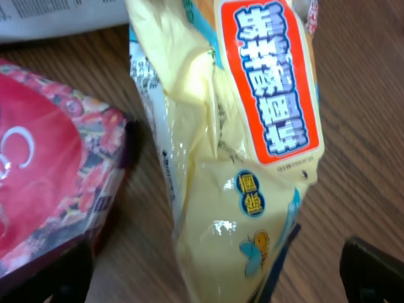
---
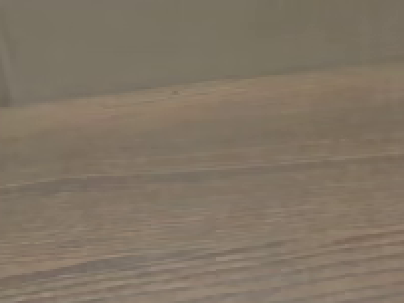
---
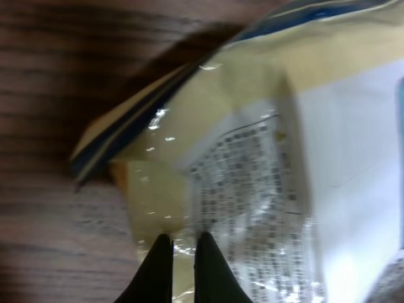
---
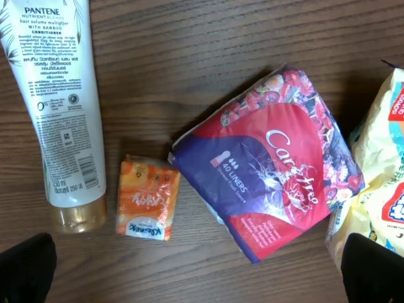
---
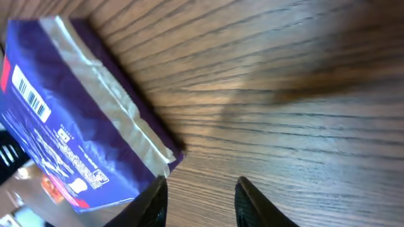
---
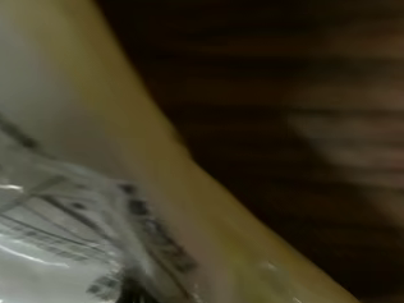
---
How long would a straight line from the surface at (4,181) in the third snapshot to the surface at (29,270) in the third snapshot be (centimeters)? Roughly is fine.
4
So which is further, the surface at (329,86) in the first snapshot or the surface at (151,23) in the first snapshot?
surface at (329,86) in the first snapshot
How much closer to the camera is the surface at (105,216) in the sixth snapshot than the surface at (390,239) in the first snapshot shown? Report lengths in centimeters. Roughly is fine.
15
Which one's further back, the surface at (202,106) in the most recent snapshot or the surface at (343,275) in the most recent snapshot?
surface at (343,275) in the most recent snapshot
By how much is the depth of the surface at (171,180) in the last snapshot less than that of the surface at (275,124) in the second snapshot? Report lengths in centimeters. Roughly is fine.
48
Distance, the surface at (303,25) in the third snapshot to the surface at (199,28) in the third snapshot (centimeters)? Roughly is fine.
4
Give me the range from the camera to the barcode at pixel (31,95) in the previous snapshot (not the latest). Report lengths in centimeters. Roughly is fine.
14
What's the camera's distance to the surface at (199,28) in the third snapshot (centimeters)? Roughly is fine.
10
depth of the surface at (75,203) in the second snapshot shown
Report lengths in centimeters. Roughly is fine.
47
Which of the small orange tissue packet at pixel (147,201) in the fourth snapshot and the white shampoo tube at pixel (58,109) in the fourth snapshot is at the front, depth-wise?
white shampoo tube
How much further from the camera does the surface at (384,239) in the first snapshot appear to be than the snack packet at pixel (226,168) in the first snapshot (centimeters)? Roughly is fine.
11
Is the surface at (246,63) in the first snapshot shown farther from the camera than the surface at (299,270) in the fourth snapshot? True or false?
False.
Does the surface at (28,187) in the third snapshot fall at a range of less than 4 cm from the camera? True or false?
False.
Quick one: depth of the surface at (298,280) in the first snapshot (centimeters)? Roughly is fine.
22
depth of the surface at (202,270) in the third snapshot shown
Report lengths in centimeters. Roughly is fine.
7
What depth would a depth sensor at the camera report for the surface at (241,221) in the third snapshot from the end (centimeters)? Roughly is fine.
23
